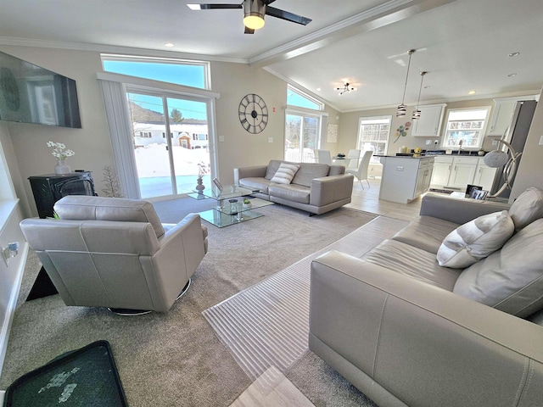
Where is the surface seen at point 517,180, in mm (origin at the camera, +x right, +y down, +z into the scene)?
(2951, -279, 2625)

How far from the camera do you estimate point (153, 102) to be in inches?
159

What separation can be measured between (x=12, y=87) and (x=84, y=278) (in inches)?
102

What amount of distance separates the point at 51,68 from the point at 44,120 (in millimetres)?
980

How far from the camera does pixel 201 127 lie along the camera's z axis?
4.66 meters

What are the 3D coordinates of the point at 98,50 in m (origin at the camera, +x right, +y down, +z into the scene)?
(-2.65, -2.35, 3.37)

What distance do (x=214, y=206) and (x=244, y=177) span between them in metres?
0.94

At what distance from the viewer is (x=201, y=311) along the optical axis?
4.93 ft

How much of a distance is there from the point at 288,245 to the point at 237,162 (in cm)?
331

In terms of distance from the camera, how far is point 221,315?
4.82 feet

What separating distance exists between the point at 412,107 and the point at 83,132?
7.82 metres

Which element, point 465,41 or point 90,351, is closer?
point 90,351

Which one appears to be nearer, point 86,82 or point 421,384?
point 421,384

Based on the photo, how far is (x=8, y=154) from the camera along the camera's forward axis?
109 inches

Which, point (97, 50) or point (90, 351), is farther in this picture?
point (97, 50)

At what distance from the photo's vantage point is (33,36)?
2861mm

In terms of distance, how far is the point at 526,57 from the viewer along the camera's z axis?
3.63 metres

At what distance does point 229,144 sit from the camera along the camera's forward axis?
5.04 meters

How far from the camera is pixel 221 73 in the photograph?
4648 mm

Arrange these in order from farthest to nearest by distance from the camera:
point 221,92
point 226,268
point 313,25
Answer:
1. point 221,92
2. point 313,25
3. point 226,268

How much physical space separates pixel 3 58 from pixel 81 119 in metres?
1.19

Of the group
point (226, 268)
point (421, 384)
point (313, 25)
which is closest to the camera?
point (421, 384)

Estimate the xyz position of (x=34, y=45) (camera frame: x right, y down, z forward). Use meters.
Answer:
(-3.20, -2.13, 2.96)
